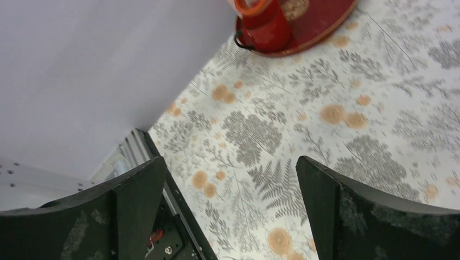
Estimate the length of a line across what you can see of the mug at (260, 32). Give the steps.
True size: about 12.2 cm
Edges: (237, 45), (286, 19)
Size in the image = sqrt((286 - 237)^2 + (45 - 19)^2) = 55 px
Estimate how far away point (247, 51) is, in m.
0.594
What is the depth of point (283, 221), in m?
0.394
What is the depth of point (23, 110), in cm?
55.7
